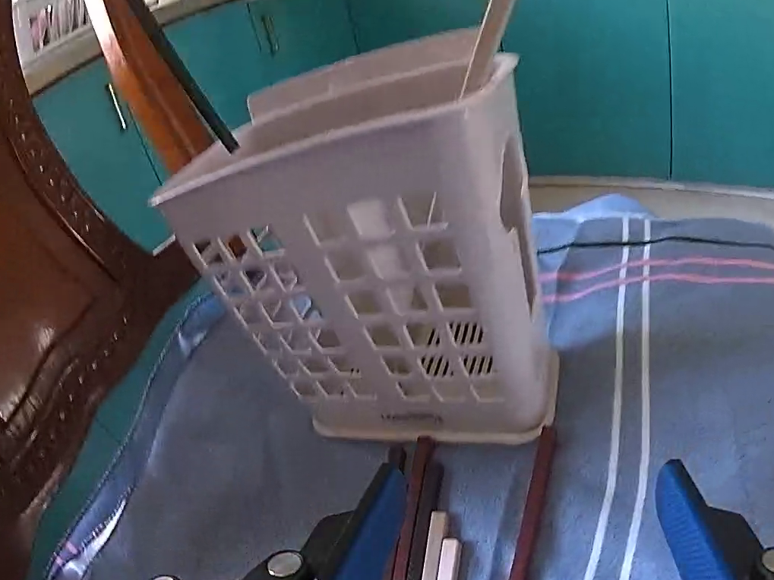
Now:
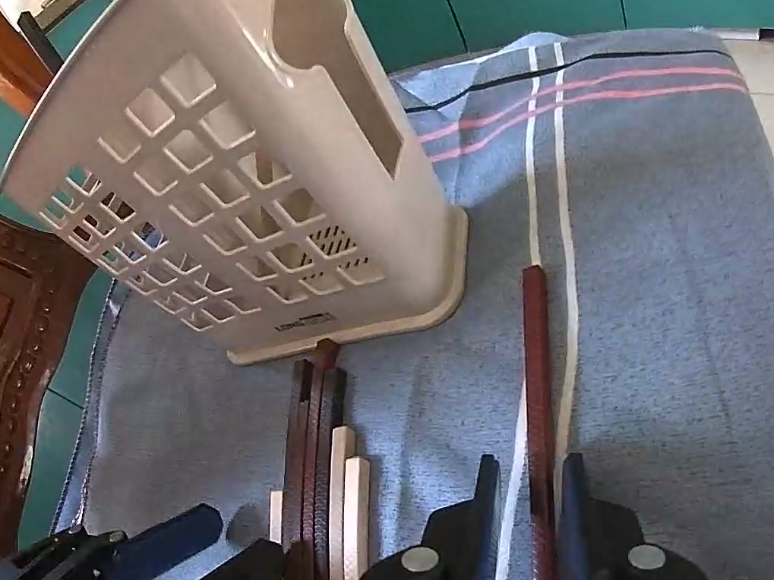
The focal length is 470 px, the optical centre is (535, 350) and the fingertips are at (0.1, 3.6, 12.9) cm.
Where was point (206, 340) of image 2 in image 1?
[297, 404]
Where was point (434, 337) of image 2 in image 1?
[527, 454]
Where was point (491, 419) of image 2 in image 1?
[574, 525]
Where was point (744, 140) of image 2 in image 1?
out of view
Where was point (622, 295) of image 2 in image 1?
[683, 445]
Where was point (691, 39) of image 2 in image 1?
[750, 232]
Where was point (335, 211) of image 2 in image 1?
[494, 344]
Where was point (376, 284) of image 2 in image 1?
[495, 404]
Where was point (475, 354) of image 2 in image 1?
[564, 474]
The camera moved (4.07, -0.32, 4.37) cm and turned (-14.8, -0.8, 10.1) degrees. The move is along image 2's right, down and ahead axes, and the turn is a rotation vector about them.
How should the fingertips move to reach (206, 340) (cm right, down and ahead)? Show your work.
In image 1: (297, 404)
Lens distortion: too large to triangulate
Depth by eye ≈ 21.3 cm
Right of the camera ≈ -18.1 cm
Down from the camera ≈ -0.6 cm
From the fingertips = (right, down, depth) - fingertips = (-18.1, -0.6, 21.3) - (0.1, 3.6, 12.9) = (-18.2, -4.2, 8.4) cm
Would closing now pinch that exact spot? no
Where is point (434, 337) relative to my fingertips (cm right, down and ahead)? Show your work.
In image 1: (527, 454)
Lens distortion: small
Corrected for the turn = (527, 454) rotated by (14.8, 0.8, -10.1) degrees = (541, 331)
Disparity in x = 541 - 434 = 107 px
Pixels from centre = 541 - 535 = 6 px
Depth = (focal length · move right - pixels from centre · move ahead) / disparity = (470 · 4.07 - 6 · 4.37) / 107 = (1912.9 - 26.22) / 107 = 1886.68 / 107 = 17.6 cm
Right of the camera = (x - centre x) · depth / focal length = (434 - 535) · 17.6 / 470 = -3.8 cm
Down from the camera = (y - centre y) · depth / focal length = (337 - 350) · 17.6 / 470 = -0.5 cm
From the fingertips = (right, down, depth) - fingertips = (-3.8, -0.5, 17.6) - (0.1, 3.6, 12.9) = (-3.9, -4.1, 4.7) cm
Would closing now pinch that exact spot? no
